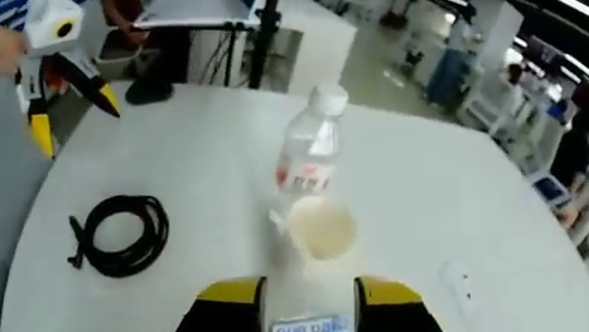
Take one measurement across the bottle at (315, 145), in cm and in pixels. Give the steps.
Real span: about 5.4 cm
Edges: (285, 138), (339, 152)
Span in pixels = sqrt((339 - 285)^2 + (152 - 138)^2) = 56 px
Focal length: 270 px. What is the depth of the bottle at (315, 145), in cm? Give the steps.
Distance = focal length * real span / span in pixels = 270 * 5.4 / 56 = 26.0 cm
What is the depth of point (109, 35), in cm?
121.8
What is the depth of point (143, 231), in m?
0.257
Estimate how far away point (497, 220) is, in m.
0.455
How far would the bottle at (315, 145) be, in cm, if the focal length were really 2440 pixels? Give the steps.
Distance = focal length * real span / span in pixels = 2440 * 5.4 / 56 = 235.3 cm
